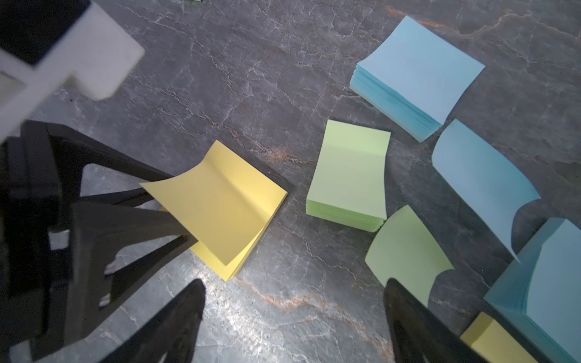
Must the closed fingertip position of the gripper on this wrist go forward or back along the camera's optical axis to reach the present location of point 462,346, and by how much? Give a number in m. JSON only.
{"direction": "back", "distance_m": 0.035}

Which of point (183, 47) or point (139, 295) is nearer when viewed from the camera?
point (139, 295)

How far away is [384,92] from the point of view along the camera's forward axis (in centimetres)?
15.9

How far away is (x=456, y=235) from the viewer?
0.514ft

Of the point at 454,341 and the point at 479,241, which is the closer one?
the point at 454,341

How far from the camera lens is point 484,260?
0.498ft

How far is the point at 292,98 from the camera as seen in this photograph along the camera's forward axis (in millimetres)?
188

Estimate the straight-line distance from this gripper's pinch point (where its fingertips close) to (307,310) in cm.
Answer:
7.9

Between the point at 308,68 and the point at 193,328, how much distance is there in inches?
7.73

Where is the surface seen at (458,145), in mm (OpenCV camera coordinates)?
(133, -23, 163)

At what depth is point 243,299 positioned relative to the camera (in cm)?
16.4

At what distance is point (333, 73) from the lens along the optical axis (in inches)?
7.43

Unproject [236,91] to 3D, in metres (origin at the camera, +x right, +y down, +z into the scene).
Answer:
(-0.053, -0.076, 0.196)

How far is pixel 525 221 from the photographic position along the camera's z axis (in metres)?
0.153

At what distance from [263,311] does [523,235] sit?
0.204 m

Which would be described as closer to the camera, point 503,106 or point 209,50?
point 503,106

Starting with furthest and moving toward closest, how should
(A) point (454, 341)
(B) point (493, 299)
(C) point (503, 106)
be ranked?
1. (C) point (503, 106)
2. (B) point (493, 299)
3. (A) point (454, 341)

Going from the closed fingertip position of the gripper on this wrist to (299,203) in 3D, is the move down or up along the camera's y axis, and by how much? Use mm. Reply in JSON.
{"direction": "up", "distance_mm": 29}

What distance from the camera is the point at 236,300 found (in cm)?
16.4

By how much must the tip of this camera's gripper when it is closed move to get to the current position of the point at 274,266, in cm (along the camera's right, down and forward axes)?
(-1.4, 1.8, 7.0)

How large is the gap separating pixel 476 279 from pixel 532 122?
0.416 ft

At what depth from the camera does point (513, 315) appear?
5.14 inches

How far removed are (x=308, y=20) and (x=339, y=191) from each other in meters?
0.165

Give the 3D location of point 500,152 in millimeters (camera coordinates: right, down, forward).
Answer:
(168, -18, 164)

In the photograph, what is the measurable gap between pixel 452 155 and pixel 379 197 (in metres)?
0.077

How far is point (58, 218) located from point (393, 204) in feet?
0.725

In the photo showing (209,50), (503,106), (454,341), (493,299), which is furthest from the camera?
(209,50)
